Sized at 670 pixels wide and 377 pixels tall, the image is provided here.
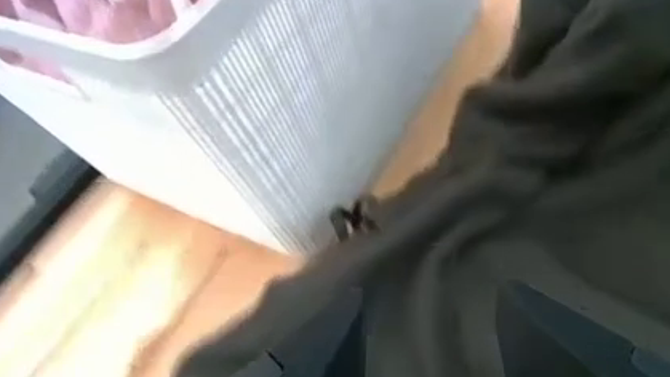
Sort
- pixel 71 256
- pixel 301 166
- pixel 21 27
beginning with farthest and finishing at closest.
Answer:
pixel 71 256, pixel 301 166, pixel 21 27

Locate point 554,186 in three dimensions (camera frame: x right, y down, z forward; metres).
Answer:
(0.140, -0.002, 0.321)

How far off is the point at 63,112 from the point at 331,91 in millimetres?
178

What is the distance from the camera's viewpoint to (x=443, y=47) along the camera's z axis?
0.463 m

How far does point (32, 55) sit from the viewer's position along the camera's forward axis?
0.883 ft

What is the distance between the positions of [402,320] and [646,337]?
0.134 metres

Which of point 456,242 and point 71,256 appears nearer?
point 456,242

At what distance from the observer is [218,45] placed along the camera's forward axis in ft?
0.798

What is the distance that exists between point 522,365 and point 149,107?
226 mm

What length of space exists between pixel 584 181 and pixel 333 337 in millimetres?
280

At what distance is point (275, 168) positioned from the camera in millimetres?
315

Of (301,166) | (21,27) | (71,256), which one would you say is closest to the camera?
(21,27)

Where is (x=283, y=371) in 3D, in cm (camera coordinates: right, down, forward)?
(-0.7, 2.4, 6.7)

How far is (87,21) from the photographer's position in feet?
1.247

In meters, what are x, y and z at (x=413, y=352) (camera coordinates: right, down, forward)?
(0.046, 0.095, 0.293)

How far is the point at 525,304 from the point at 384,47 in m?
0.305

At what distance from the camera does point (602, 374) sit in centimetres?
6.2

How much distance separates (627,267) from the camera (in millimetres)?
290

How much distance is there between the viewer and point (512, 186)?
31.9 cm

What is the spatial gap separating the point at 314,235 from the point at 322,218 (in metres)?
0.014

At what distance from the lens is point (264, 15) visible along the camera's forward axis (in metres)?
0.260

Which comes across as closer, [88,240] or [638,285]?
[638,285]
